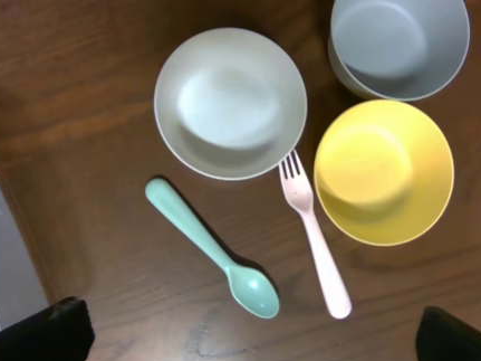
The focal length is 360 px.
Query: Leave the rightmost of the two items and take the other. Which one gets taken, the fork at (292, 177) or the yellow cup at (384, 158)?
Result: The fork
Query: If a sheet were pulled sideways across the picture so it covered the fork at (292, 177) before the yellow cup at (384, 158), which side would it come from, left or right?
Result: Left
